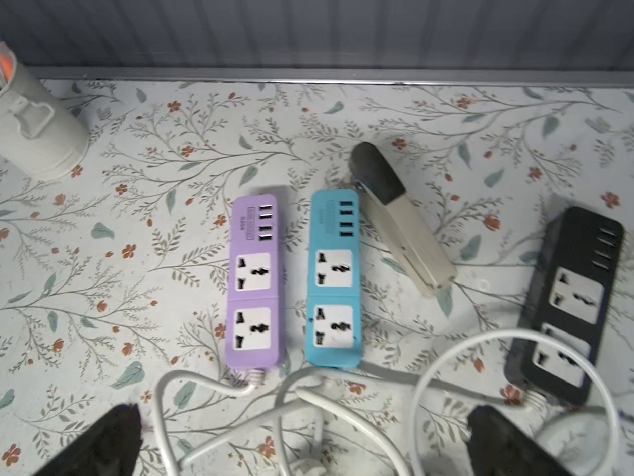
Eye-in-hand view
Input: how far ahead along the gripper direction is the black power strip at (572,300)
Answer in a sentence.
Output: Only counting the approach direction, the black power strip at (572,300) is forward of the fingertip plane by 16.7 cm.
Input: What's the approach distance from the fingertips to the stapler at (402,228)? Answer in a sentence.
Output: Counting only the direction the gripper points, the stapler at (402,228) is ahead of the jaw tips by 21.5 cm.
Input: Camera view: the stapler at (402,228) left or right of the gripper? Answer in a sentence.
Output: The lateral correction needed for the stapler at (402,228) is to the right.
